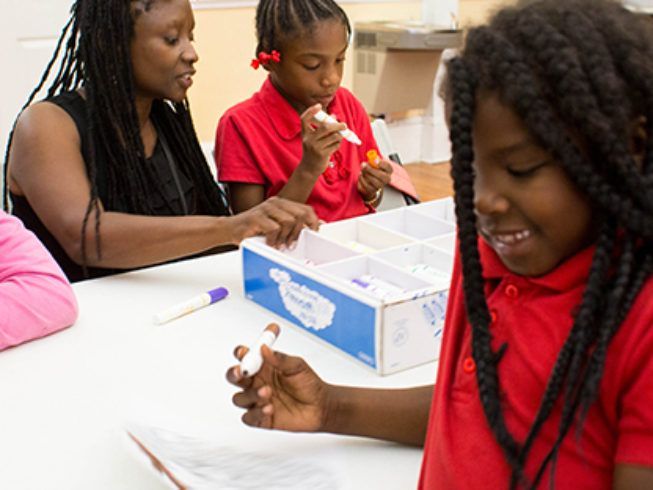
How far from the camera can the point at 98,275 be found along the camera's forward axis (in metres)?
1.75

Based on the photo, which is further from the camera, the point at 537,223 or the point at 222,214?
the point at 222,214

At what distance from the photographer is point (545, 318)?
0.74m

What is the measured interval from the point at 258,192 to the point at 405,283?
805 mm

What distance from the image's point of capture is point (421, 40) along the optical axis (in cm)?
442

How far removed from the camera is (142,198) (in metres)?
1.72

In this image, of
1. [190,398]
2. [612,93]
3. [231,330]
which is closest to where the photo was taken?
[612,93]

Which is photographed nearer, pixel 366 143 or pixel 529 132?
pixel 529 132

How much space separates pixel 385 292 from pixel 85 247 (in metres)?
0.65

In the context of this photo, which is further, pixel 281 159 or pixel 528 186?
pixel 281 159

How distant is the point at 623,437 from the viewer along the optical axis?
2.15 ft

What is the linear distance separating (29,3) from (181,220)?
8.31 ft

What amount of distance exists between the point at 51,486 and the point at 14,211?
1.03 meters

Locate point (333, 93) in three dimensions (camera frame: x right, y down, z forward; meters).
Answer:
(0.02, -0.36, 1.97)

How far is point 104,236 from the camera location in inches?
60.3

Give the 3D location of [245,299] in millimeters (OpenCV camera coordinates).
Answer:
(-134, 89, 1367)

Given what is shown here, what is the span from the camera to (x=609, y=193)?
66 cm

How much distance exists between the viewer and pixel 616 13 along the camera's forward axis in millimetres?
700

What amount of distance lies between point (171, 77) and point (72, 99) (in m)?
0.21

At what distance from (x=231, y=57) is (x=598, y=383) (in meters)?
3.82

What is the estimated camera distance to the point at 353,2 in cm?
469

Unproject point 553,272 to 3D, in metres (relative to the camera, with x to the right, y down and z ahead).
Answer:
(0.20, 0.02, 0.73)

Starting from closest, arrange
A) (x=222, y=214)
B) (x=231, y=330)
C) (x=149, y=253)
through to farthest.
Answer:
(x=231, y=330) → (x=149, y=253) → (x=222, y=214)
